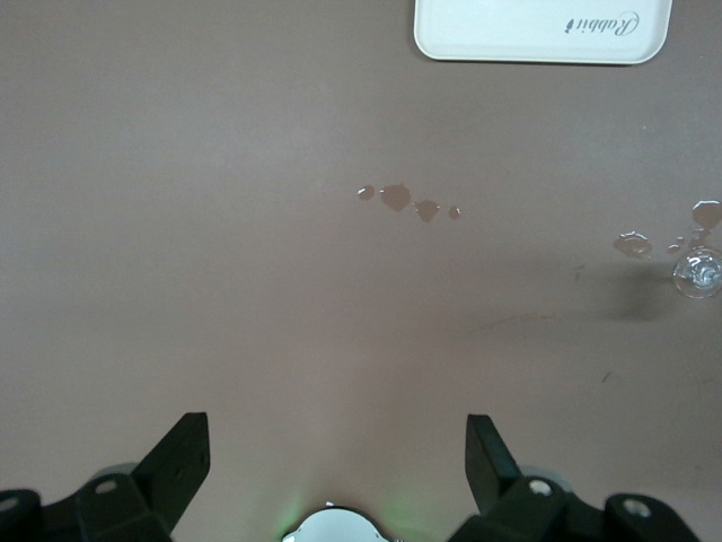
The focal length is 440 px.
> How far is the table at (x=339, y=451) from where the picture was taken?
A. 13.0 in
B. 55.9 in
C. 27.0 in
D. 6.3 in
C
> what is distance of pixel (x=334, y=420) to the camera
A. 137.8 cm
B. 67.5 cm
B
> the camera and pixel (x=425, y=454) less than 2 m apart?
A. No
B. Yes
B
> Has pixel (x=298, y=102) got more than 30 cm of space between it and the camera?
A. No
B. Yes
B
